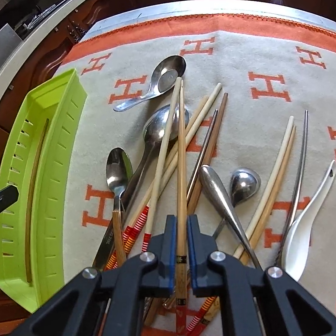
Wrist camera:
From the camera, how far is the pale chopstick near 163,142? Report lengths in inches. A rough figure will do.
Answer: Roughly 6 inches.
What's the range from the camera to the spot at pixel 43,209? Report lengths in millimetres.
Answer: Roughly 154 millimetres.
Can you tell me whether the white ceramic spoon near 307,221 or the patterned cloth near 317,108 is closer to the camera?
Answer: The white ceramic spoon.
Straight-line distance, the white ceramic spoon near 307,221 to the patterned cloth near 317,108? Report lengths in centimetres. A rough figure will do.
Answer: Roughly 13 centimetres.
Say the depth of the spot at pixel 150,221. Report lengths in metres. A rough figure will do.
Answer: Roughly 0.15 metres.
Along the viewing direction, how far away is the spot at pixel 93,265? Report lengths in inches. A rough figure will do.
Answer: Roughly 6 inches.
